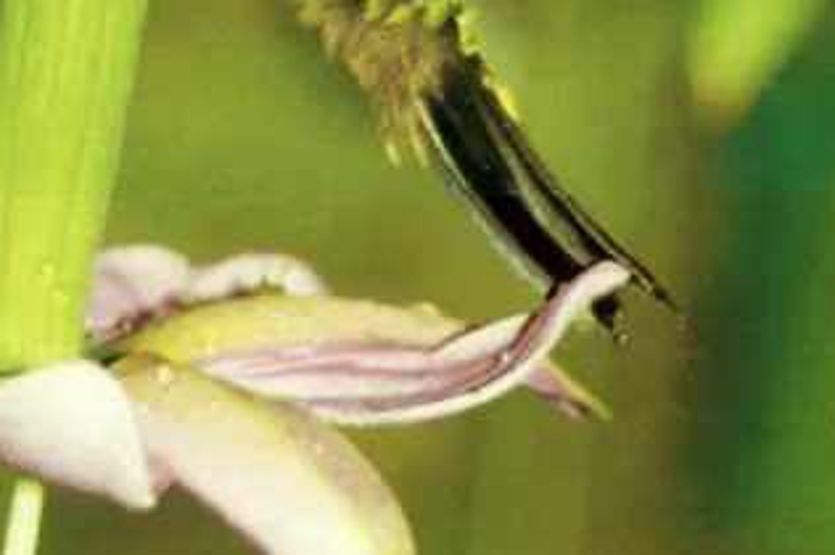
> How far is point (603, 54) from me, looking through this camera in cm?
64.3 cm
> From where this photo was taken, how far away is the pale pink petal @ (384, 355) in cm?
41.4 cm
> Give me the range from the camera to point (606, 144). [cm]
64.5 cm
